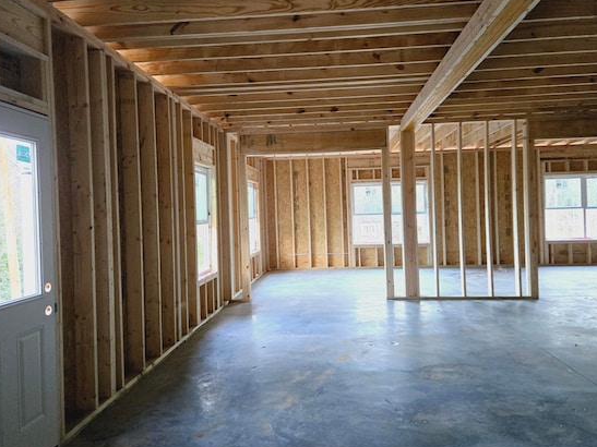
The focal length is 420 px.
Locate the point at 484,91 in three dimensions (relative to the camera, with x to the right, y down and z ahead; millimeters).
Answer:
(2384, -1704, 5287)

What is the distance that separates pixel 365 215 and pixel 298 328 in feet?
20.2

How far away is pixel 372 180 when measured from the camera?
10935 millimetres

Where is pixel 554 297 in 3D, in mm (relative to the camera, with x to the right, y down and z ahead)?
(4223, 1211, 6803)

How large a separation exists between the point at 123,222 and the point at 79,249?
0.88 m

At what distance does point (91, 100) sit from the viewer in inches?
129

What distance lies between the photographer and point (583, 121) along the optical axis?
6480 millimetres

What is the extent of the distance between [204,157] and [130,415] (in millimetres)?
3868

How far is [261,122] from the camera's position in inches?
258

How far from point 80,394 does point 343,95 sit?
4139 mm

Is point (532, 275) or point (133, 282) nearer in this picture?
point (133, 282)

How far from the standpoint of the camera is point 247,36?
3.48 m

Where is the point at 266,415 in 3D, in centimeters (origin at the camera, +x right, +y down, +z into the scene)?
(-23, 140, 305)

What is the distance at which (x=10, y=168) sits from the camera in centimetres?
240

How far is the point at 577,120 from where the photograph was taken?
6493 millimetres

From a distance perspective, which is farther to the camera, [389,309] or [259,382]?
[389,309]

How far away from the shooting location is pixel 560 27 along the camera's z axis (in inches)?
139

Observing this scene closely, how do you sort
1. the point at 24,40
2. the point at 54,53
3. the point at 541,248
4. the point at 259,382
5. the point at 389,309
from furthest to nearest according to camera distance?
the point at 541,248
the point at 389,309
the point at 259,382
the point at 54,53
the point at 24,40

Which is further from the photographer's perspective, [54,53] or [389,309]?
[389,309]

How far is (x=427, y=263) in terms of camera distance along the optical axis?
35.7 ft

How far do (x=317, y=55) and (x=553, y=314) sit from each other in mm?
4731

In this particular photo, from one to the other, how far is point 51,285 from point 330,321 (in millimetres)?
3752

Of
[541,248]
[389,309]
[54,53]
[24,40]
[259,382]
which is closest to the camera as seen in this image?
[24,40]
